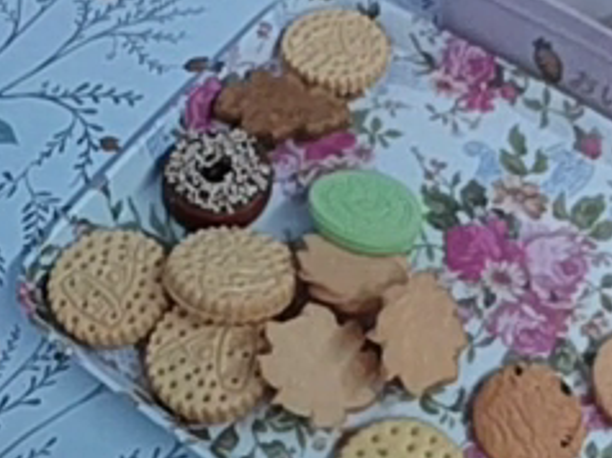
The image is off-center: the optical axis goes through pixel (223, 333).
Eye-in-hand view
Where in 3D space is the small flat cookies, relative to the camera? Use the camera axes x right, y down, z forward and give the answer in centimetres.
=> (0.3, -2.1, 31.0)
